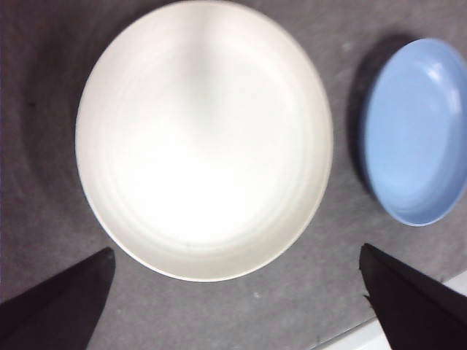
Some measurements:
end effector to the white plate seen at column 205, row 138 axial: 149 millimetres
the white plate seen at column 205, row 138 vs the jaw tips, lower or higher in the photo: Higher
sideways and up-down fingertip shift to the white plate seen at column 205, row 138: Left 28 millimetres, up 7 millimetres
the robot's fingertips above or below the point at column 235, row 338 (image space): Above
